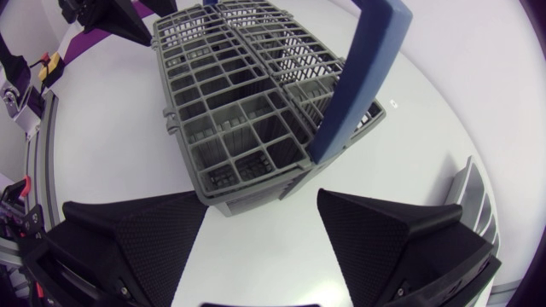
**Question:** The spot at [398, 124]: how much farther than the spot at [132, 28]?
**Answer:** 16.2 cm

**Question:** Give me the depth of the spot at [427, 90].
**Answer:** 36.5 cm

**Question:** For the basket @ [230, 111] and the spot at [318, 182], which is farther from the camera?
**Answer:** The spot at [318, 182]

**Question:** camera to the spot at [312, 66] distance pls
**Answer:** 14.3 cm

**Question:** how far apart the spot at [318, 182] and the basket @ [230, 111]
**Answer:** 15.5 cm

**Question:** Report the depth value at the spot at [106, 141].
**Answer:** 21.9 cm

**Question:** What depth does the camera see the spot at [301, 193] at?
**Answer:** 22.0 cm

